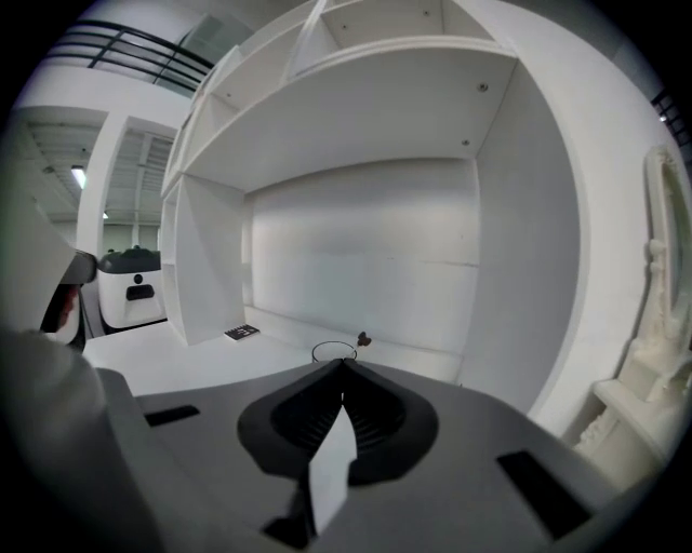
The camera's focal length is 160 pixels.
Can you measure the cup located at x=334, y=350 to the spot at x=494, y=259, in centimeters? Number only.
31.4
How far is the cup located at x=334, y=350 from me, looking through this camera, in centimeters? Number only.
28.2
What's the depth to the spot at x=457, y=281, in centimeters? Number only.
30.2
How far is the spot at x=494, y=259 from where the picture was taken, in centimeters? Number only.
20.9
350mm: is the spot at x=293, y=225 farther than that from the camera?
yes
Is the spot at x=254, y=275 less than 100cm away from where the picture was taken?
yes
